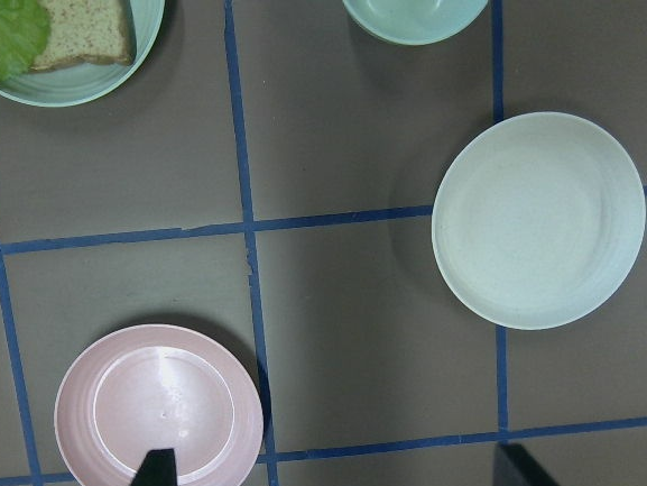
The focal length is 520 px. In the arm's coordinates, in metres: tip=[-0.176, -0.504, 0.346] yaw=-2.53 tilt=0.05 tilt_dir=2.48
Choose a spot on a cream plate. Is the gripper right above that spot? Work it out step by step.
Cream plate: at (538, 220)
Where the gripper would land: (298, 273)
Gap right in the picture: about 0.233 m
Gap up in the picture: about 0.050 m
Picture right, in the arm's axes = (cos(yaw), sin(yaw)) = (cos(-2.53), sin(-2.53)) = (-0.819, -0.574)
Picture up, in the arm's axes = (-sin(yaw), cos(yaw)) = (0.574, -0.819)
Move = gap right * picture right + gap up * picture up = 0.233 * (-0.819, -0.574) + 0.050 * (0.574, -0.819) = (-0.162, -0.175) m
New position = tip + move = (-0.176, -0.504) + (-0.162, -0.175) = (-0.338, -0.679) m
Distance to move = sqrt((-0.162)^2 + (-0.175)^2) = 0.238 m
Lined up (within 0.02 m)? 0.238 >= 0.02, so no
